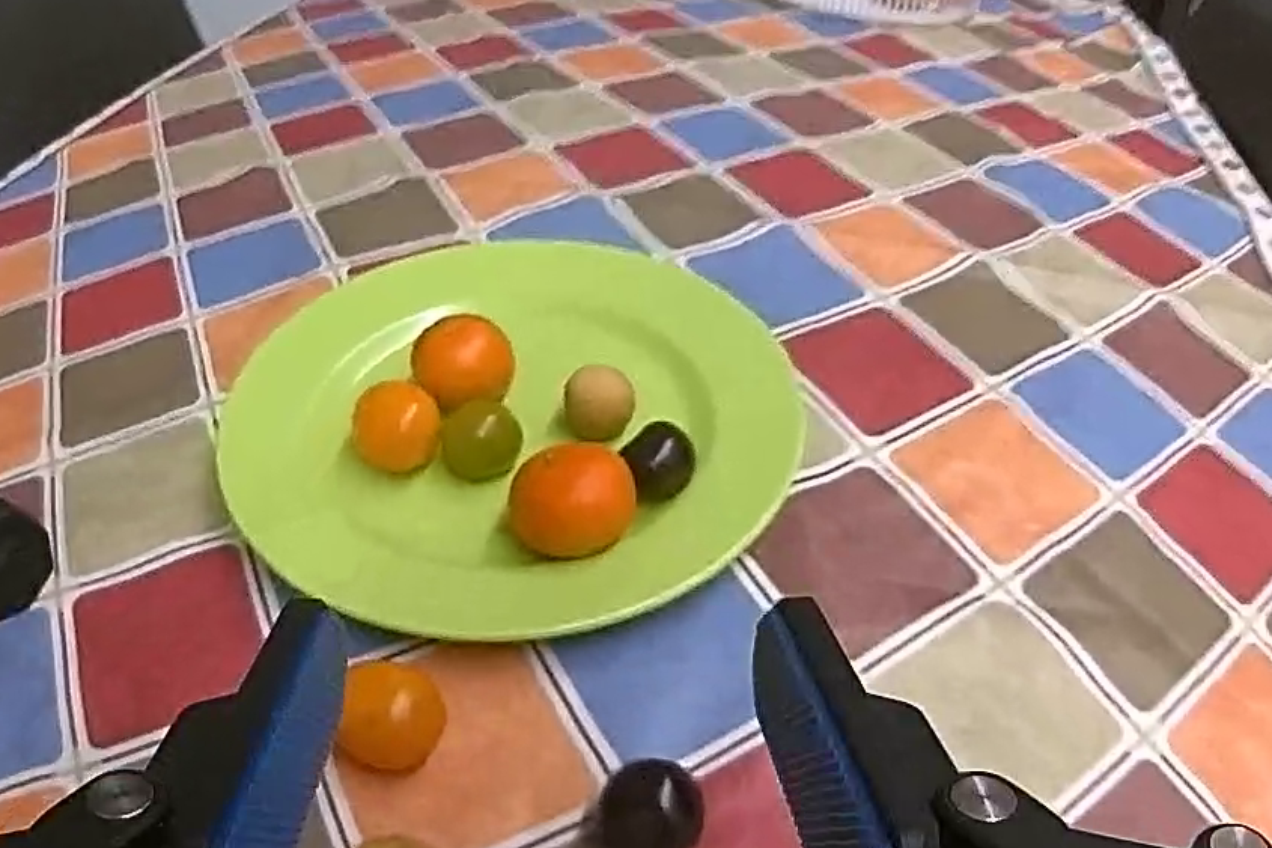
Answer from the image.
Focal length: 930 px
Of right or left, which half of the picture lacks the part of the green plate near x=414, y=555?
right
If you slide a sheet of paper up over the printed photo from its bottom edge, which of the orange near x=574, y=494 or the dark fruit near x=649, y=814 gets hidden first?
the dark fruit
